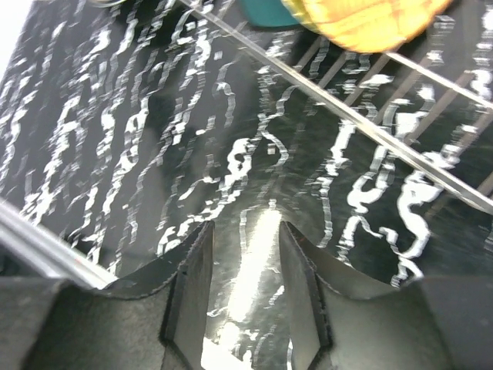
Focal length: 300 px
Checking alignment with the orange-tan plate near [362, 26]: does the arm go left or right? right
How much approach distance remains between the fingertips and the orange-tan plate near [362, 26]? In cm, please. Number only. 15.7
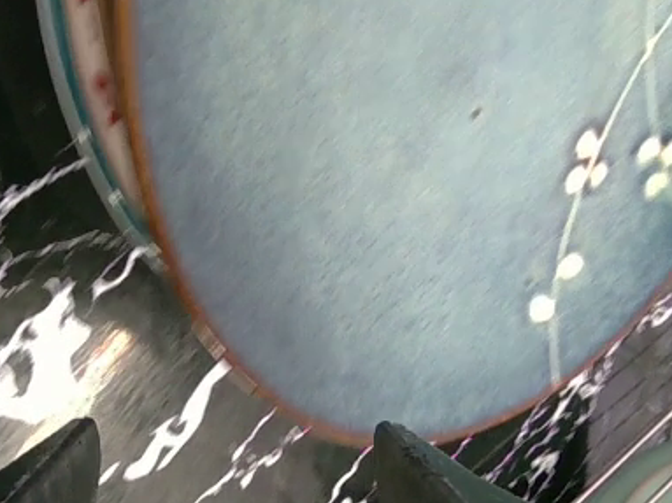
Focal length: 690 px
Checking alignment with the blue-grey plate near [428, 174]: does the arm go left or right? right
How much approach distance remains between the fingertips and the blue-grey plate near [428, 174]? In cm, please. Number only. 7.2
